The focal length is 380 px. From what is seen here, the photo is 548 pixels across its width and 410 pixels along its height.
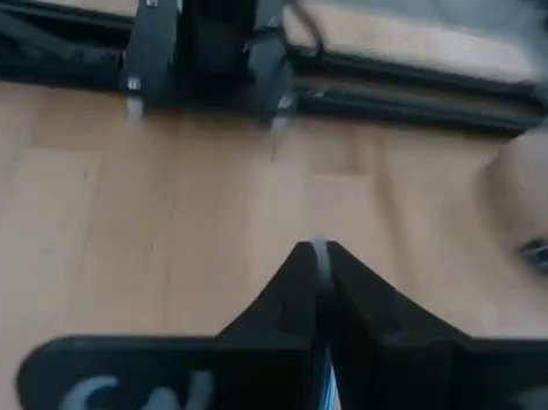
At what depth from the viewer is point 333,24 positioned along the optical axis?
0.396m

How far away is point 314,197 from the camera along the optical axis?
0.258 meters

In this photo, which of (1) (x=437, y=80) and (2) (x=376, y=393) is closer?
(2) (x=376, y=393)

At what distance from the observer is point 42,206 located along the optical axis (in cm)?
20.4

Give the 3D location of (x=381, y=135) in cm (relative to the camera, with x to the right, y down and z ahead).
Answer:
(9.1, -5.9, 31.7)

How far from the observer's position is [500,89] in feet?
1.253

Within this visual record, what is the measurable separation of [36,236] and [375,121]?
0.265 metres

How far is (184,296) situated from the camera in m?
0.195

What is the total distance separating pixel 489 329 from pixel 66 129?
29.5cm

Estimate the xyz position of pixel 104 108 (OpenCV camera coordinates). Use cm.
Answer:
(-11.6, -6.6, 25.6)

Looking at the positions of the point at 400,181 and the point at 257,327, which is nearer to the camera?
the point at 257,327

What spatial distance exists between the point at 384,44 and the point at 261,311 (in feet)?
1.321

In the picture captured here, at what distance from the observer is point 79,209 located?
20.9cm

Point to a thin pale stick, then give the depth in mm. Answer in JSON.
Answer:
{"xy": [321, 274], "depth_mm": 85}

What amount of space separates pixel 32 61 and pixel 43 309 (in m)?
0.170

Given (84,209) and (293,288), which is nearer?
(293,288)

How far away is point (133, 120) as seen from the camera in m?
0.256

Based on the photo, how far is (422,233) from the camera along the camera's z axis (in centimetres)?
26.5
